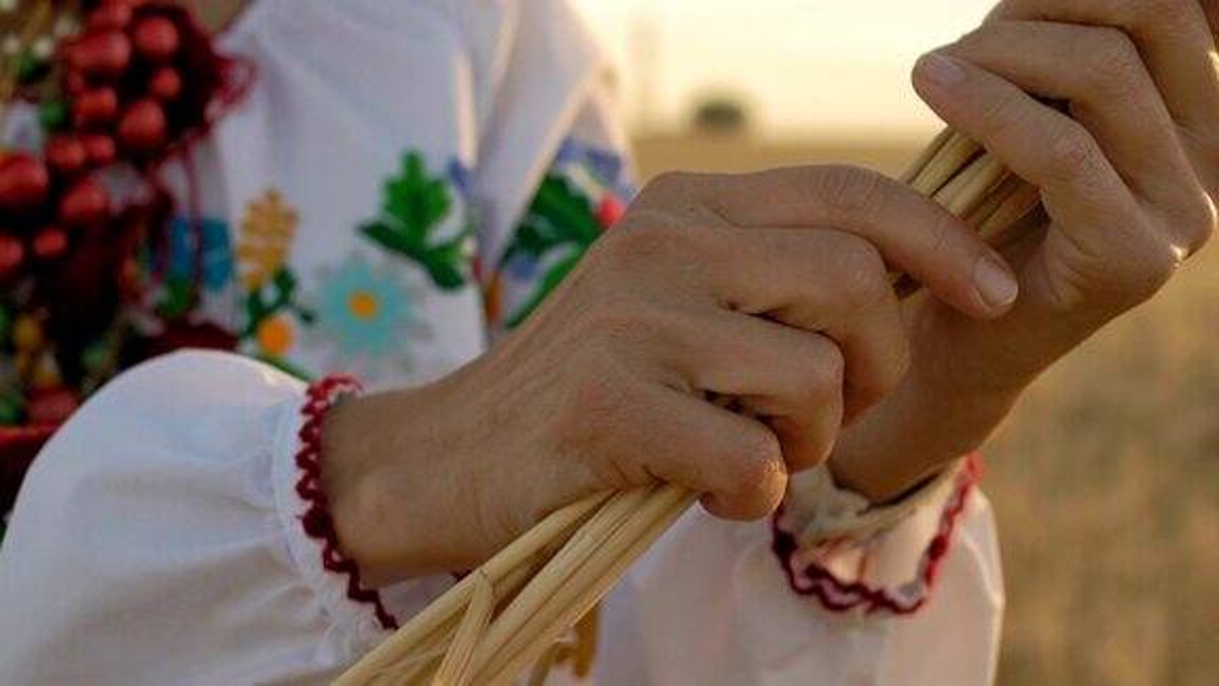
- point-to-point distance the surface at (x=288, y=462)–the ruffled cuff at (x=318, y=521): 2.1 centimeters
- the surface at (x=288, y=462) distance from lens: 111.1 centimeters
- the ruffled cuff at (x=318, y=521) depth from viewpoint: 110.3 centimeters
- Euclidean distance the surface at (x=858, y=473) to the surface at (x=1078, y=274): 14.6 centimeters
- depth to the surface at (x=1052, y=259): 105.1 centimeters
